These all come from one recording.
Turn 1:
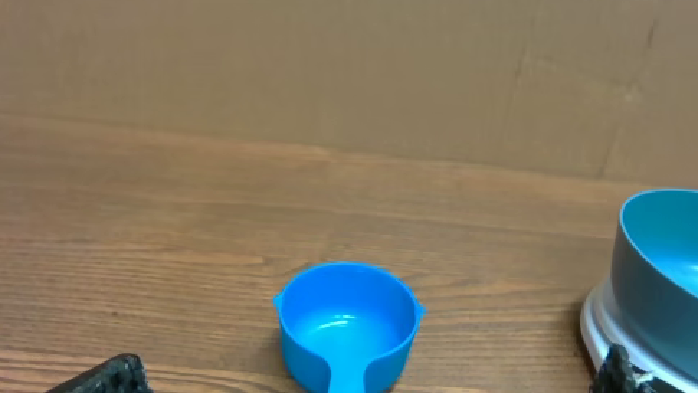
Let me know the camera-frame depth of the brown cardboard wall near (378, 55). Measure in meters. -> 0.566 m
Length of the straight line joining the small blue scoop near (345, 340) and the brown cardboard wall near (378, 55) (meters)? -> 0.367 m
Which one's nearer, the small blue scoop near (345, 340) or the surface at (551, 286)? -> the small blue scoop near (345, 340)
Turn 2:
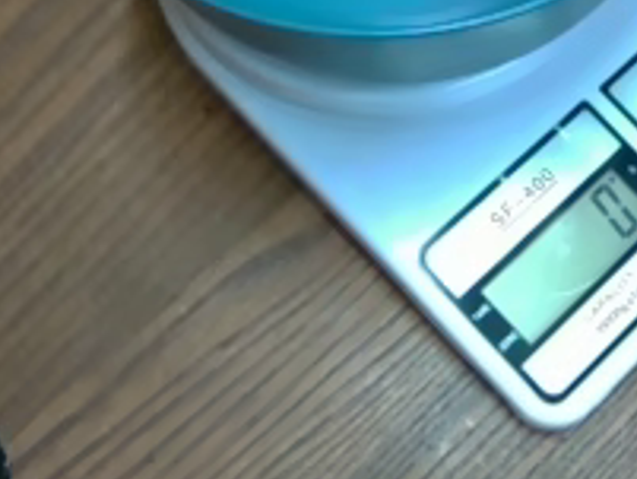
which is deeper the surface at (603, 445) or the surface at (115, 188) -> the surface at (115, 188)
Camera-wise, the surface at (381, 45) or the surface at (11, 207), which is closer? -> the surface at (381, 45)
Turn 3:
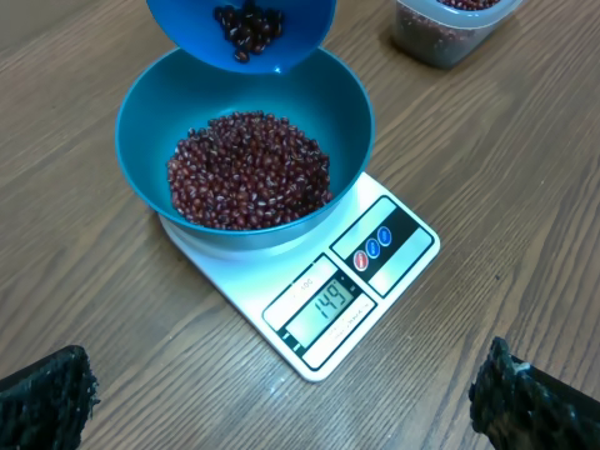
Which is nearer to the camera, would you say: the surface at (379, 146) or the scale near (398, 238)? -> the scale near (398, 238)
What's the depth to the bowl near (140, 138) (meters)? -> 0.280 m
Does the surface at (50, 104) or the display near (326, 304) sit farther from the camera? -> the surface at (50, 104)
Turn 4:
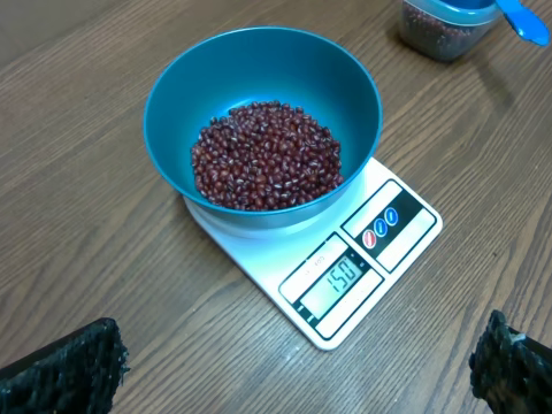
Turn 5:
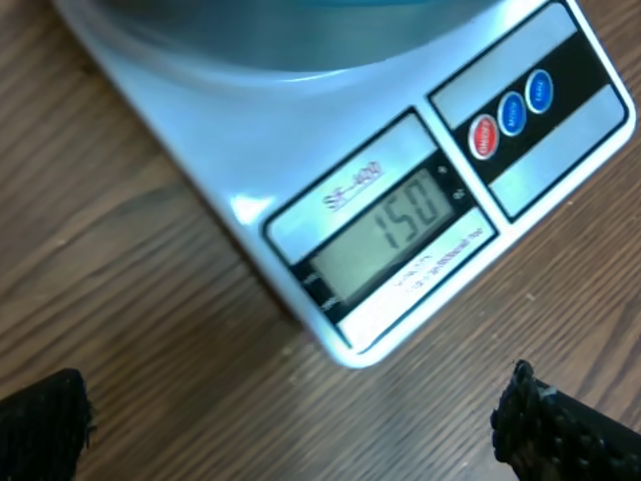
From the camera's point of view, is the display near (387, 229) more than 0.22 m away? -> no
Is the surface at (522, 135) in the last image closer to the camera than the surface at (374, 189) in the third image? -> yes
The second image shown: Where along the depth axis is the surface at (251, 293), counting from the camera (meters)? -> 0.309 m
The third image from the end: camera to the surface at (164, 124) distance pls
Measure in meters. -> 0.306 m
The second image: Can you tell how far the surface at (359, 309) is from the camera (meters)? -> 0.303 m
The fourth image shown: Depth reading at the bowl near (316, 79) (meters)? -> 0.320 m
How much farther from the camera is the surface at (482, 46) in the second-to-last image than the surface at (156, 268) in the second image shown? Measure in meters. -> 0.109 m
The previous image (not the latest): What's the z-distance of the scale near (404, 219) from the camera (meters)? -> 0.310 m
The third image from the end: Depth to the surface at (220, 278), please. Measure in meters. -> 0.297 m
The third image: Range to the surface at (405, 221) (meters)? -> 0.327 m
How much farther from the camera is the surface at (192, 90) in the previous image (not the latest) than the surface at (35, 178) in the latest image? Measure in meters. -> 0.163 m
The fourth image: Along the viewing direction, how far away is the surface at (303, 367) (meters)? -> 0.280 m
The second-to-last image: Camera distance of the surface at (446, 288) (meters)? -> 0.299 m
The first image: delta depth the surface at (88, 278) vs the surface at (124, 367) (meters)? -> 0.272 m
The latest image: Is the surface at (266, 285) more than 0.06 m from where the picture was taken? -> yes
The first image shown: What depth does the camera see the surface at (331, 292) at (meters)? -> 0.324 m
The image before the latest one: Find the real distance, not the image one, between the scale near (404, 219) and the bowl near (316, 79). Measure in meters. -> 0.141 m
